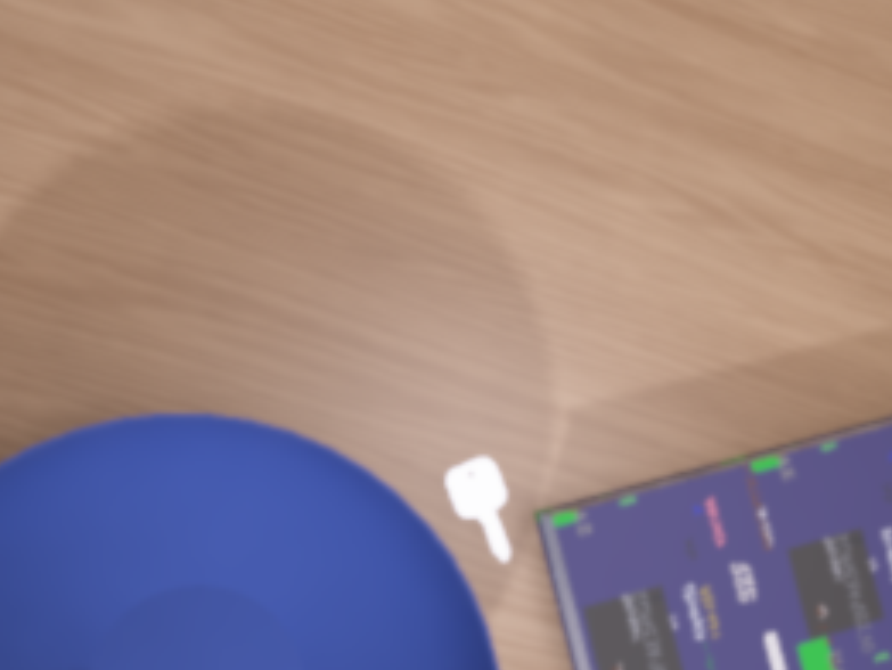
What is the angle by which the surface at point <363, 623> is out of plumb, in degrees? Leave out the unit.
55

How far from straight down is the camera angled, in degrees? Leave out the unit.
11

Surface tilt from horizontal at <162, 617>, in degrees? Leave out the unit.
0

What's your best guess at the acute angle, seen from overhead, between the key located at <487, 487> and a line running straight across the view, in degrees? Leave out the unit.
68

